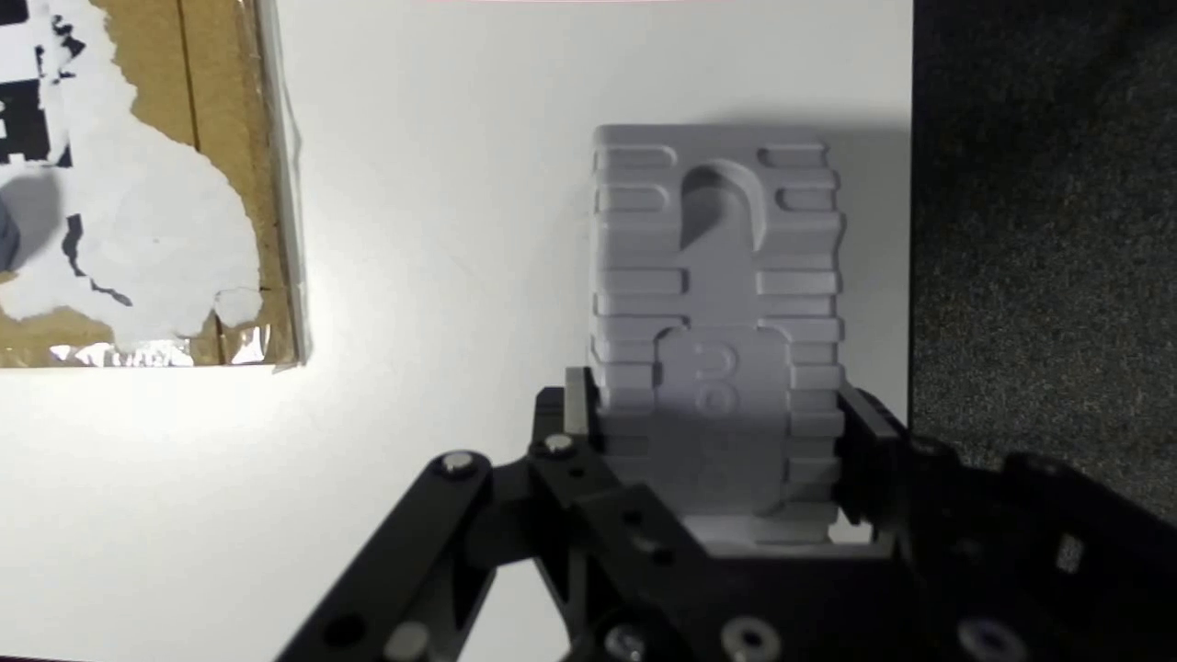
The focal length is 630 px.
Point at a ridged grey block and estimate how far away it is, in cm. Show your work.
Position in the image: (717, 219)
Edges: (591, 332), (841, 335)
Size in the image = sqrt((841 - 591)^2 + (335 - 332)^2) = 250 px
Physical size: about 5.5 cm
Depth = focal length * physical size / size in the image = 630 * 5.5 / 250 = 13.9 cm
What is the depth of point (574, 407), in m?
0.142
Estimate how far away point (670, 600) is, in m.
0.078
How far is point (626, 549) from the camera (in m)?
0.087
